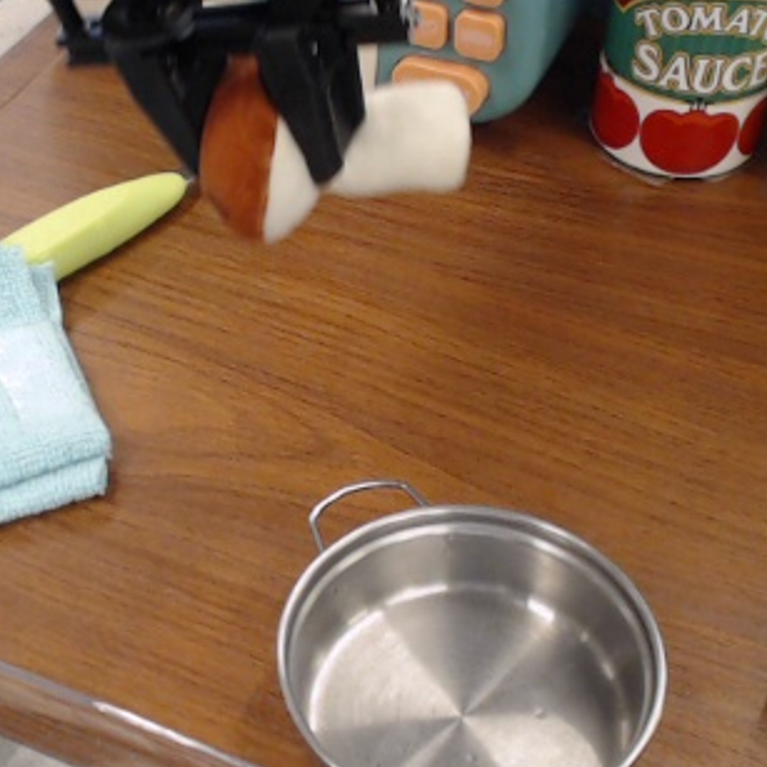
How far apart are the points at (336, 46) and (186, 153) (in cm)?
5.9
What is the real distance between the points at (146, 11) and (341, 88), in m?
0.056
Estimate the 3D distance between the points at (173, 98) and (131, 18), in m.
0.023
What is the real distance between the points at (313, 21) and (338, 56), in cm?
1.6
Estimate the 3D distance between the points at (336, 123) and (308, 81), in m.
0.017
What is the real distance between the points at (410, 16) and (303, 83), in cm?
3.1
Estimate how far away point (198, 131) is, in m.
0.410
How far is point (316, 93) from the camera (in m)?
0.381
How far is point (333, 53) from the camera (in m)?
0.383
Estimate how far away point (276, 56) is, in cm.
37.5
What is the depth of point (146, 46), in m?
0.390
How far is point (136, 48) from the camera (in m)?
0.389
